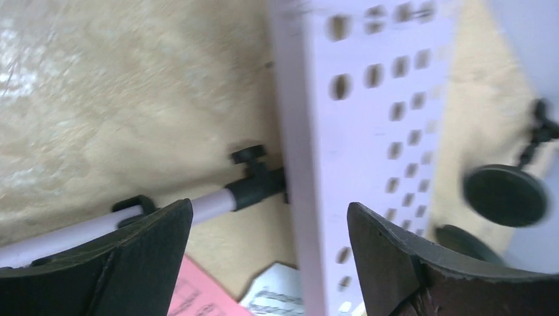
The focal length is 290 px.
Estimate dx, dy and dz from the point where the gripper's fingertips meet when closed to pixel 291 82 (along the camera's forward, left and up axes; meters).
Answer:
(0.045, -0.013, 0.077)

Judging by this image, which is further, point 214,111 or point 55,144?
point 214,111

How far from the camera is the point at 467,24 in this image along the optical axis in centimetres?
36.7

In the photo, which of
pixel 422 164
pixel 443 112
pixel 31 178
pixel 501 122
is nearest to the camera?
pixel 31 178

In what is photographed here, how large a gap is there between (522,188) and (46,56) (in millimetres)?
538

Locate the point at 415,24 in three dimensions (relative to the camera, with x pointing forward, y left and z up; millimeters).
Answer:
(259, -122, 124)

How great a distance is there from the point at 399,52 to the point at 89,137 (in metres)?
0.26

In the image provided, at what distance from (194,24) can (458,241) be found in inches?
17.31

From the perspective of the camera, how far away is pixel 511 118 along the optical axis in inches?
19.30

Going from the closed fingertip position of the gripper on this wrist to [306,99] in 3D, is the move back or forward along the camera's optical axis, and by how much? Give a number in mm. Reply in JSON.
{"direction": "forward", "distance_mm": 47}

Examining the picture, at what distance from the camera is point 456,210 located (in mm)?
478

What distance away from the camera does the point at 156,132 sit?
220mm

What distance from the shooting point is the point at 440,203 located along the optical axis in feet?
1.47

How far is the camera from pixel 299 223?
0.25 meters

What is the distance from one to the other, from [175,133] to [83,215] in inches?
3.57

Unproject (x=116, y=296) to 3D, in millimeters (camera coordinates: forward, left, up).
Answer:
(80, 48, -39)

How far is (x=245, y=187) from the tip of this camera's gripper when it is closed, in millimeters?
93

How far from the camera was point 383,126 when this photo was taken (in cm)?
27.3

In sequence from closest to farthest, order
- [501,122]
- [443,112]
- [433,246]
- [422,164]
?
[433,246] < [422,164] < [443,112] < [501,122]

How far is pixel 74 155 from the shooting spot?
19.8 cm

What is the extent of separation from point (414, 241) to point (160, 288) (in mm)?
95

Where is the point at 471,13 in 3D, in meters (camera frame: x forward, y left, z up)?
(0.366, -0.245, 0.190)

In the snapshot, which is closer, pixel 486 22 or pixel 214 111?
pixel 214 111

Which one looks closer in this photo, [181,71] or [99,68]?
[99,68]

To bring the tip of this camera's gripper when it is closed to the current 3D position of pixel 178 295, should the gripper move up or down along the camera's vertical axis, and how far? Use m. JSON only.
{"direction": "down", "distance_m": 0.104}

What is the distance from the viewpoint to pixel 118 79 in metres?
0.20

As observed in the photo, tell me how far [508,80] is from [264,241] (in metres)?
0.46
